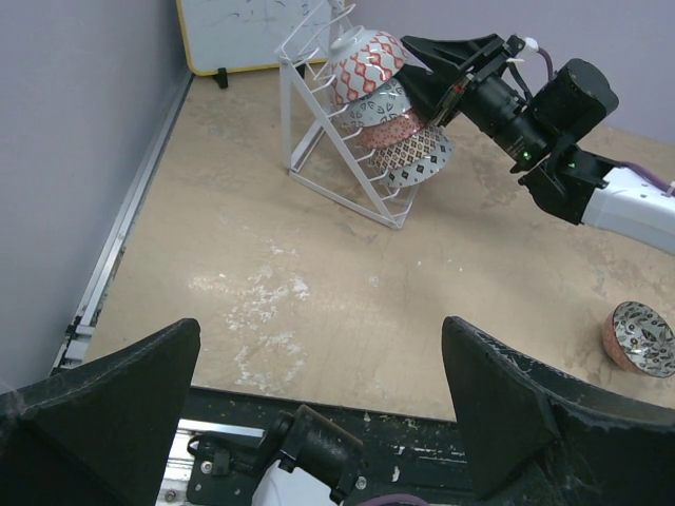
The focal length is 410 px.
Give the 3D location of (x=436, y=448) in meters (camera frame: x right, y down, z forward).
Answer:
(0.118, 0.243, 0.516)

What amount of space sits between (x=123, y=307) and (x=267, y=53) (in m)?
0.484

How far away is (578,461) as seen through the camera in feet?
0.200

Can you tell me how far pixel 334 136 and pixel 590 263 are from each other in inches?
20.71

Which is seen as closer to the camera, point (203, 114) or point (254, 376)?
point (254, 376)

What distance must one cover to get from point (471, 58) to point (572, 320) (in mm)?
452

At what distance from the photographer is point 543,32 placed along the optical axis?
792 millimetres

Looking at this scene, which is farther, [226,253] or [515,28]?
[515,28]

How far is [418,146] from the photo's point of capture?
1.808 feet

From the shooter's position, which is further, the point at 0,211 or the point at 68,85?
the point at 68,85

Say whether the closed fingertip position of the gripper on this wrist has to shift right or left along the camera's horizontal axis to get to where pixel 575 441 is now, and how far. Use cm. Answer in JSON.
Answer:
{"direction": "right", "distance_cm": 4.3}

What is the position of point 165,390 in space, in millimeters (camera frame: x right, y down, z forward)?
(-53, 40, 121)

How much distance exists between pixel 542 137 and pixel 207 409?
493 millimetres

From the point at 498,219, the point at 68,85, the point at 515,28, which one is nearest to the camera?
the point at 68,85

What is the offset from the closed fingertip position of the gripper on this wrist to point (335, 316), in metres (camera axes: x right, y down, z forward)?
(-0.001, 0.057, 0.412)

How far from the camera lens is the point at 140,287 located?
0.511 meters

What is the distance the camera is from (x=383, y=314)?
22.87 inches

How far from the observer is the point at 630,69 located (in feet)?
2.763

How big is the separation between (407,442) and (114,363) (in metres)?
0.480

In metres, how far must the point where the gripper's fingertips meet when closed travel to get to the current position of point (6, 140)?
0.357

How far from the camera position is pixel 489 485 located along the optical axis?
9.9 centimetres

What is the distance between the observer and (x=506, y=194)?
29.93 inches

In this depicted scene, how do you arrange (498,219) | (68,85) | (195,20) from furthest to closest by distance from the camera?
(498,219), (195,20), (68,85)

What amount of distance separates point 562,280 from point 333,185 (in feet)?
1.390

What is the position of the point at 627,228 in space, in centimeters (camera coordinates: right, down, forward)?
(31.0, -3.1, 44.2)

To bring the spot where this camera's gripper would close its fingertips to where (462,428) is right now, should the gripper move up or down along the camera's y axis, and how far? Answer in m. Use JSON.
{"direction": "down", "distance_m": 0.027}

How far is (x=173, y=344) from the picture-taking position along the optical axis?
0.418 feet
